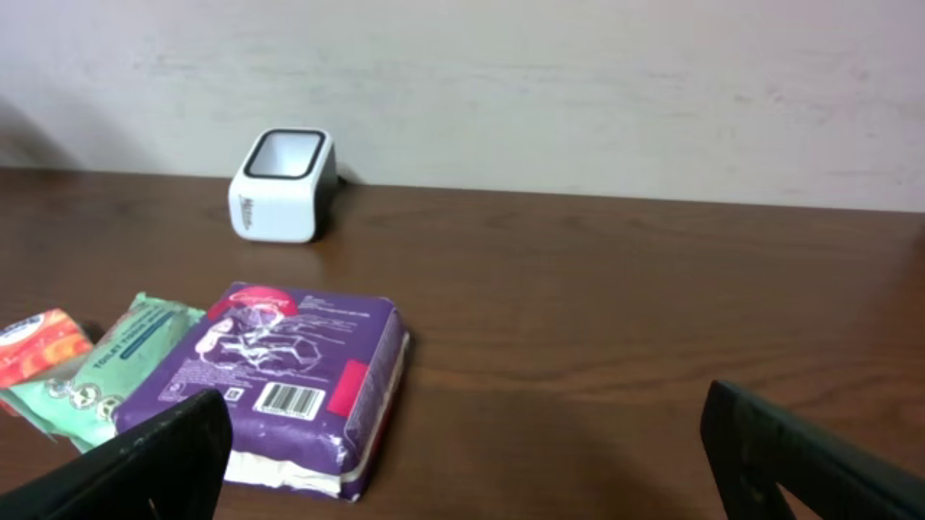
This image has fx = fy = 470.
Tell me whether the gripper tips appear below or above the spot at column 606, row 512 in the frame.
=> Above.
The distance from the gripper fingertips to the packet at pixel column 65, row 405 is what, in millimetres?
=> About 270 millimetres.
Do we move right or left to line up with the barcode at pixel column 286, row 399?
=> Left.
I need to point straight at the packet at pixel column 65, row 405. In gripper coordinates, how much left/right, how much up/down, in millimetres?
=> Left 215 millimetres and down 107 millimetres.
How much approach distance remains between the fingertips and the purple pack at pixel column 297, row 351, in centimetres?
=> About 14.4 centimetres.
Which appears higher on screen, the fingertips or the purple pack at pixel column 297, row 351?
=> The purple pack at pixel column 297, row 351.
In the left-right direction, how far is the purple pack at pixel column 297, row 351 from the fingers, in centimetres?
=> Left 9.1 centimetres.
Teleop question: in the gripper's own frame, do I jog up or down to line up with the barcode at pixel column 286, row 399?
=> Down.
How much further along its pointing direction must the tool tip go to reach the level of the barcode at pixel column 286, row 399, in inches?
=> About 4.4 inches.
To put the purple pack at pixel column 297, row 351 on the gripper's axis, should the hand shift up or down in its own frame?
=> Down.
